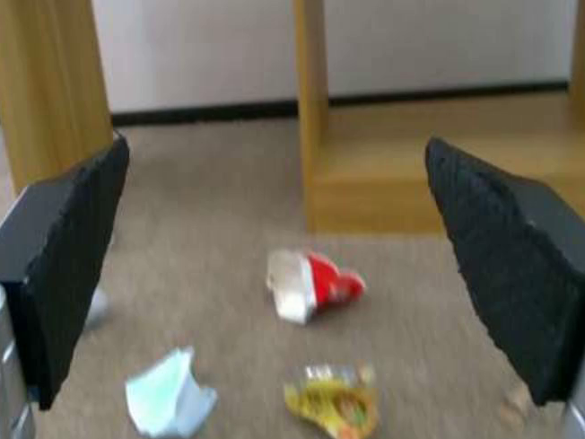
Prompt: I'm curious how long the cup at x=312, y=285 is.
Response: 0.14 m.

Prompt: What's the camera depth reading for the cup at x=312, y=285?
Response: 0.61 m.

